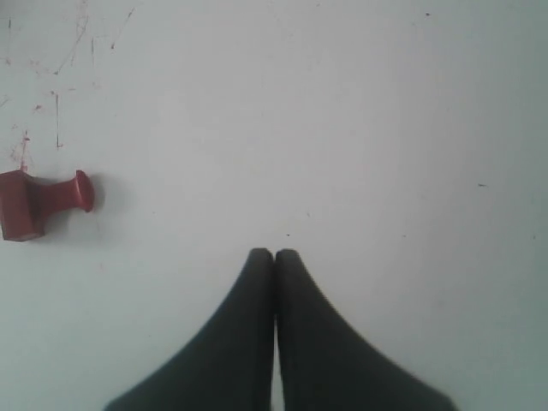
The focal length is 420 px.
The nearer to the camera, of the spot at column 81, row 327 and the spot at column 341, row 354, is the spot at column 341, row 354.
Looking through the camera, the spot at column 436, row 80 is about 12.8 in away.
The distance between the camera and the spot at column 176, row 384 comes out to 2.5 in.
